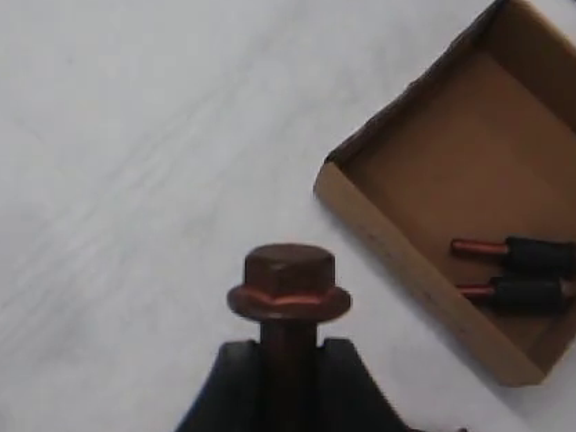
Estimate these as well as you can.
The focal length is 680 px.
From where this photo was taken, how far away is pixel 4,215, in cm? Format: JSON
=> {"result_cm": 38.0}
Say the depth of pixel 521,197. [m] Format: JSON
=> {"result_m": 0.406}
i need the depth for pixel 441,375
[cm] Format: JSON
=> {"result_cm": 38.2}
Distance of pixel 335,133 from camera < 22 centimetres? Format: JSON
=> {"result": false}
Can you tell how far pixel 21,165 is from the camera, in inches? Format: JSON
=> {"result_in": 15.2}
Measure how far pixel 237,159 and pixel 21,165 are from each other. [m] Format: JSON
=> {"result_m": 0.123}
